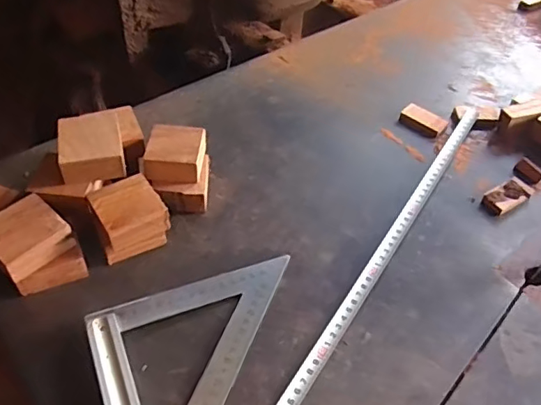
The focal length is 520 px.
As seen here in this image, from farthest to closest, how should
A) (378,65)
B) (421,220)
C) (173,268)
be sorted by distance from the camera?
(378,65) → (421,220) → (173,268)

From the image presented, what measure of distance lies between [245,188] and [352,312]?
18.1 centimetres

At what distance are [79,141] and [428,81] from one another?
483mm

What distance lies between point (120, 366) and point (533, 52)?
0.746 meters

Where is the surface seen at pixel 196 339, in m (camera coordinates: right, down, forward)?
(-0.062, 0.116, 0.438)

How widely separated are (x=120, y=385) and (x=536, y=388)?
13.38 inches

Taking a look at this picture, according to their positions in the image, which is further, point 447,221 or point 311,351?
point 447,221

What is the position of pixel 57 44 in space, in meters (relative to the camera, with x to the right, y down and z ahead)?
(-0.492, -0.365, 1.198)

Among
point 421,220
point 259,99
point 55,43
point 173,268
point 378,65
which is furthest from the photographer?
point 55,43

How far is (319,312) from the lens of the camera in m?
0.467

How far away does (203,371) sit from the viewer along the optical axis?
16.49 inches

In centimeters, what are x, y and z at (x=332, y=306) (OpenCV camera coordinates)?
(5.7, 9.5, 47.0)

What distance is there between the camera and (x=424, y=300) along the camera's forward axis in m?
0.482

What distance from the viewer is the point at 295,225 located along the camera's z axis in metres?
0.533

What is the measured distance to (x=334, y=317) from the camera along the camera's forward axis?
46.3 cm

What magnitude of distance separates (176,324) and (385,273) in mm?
202

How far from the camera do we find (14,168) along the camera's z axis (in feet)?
1.874

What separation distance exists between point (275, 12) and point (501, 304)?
62.6 cm

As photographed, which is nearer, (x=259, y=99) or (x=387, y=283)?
(x=387, y=283)

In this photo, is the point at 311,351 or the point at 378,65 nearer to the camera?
the point at 311,351

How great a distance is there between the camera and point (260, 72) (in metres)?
0.707

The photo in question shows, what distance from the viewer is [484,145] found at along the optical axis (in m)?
0.646

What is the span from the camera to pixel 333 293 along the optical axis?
1.577 feet
